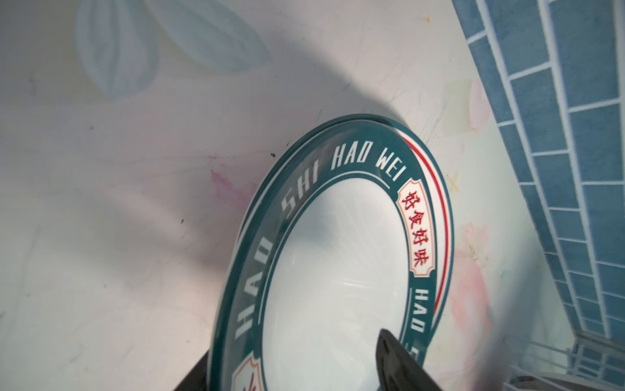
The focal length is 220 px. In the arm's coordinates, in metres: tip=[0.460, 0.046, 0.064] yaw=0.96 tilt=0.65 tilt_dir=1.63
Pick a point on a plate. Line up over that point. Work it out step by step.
Plate: at (343, 255)
Spot straight below the gripper: (270, 305)
Gap right in the image ≈ 0.058 m
Gap up in the image ≈ 0.017 m
Image right, in the arm's axes = (cos(yaw), sin(yaw)) = (cos(0.96), sin(0.96)) = (0.574, 0.819)
Image up, in the arm's axes = (-sin(yaw), cos(yaw)) = (-0.819, 0.574)
Move = gap right × image right + gap up × image up = 0.058 × (0.574, 0.819) + 0.017 × (-0.819, 0.574) = (0.019, 0.057) m
Goal = tip + move = (0.460, 0.046) + (0.019, 0.057) = (0.479, 0.103) m
Distance to move = √(0.019² + 0.057²) = 0.060 m
Lined up before the move (within 0.02 m)? 0.060 ≥ 0.02, so no
